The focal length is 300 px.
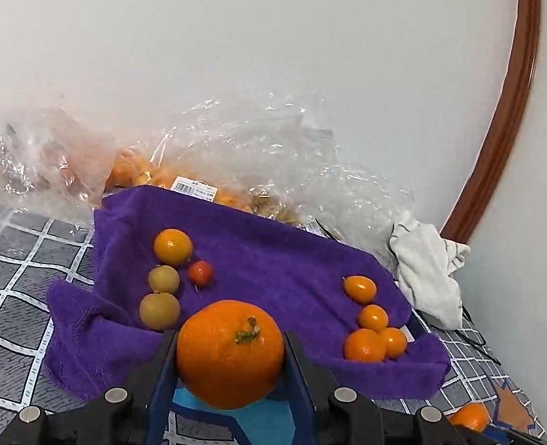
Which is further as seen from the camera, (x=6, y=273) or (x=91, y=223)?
(x=91, y=223)

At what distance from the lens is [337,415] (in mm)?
68

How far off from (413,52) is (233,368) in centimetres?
62.0

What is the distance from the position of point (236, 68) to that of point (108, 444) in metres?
0.468

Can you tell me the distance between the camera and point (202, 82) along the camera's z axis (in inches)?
16.05

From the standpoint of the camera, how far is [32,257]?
177mm

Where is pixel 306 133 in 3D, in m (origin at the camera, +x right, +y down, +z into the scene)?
(0.057, -0.148, 0.478)

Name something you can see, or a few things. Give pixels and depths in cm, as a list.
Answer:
- purple towel [273, 255]: 35.2 cm
- stemmed mandarin [229, 352]: 8.8 cm

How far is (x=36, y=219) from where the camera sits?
0.692ft

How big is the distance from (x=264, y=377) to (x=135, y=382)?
43 millimetres

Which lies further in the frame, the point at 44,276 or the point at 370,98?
the point at 370,98

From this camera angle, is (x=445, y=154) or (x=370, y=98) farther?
(x=445, y=154)

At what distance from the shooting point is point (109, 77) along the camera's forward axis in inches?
14.11

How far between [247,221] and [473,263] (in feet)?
2.022

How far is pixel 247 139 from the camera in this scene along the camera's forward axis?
0.433 m

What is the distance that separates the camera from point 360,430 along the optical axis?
59mm

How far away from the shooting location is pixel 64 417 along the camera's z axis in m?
0.053

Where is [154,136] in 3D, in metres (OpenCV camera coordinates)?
(-0.160, -0.124, 0.378)
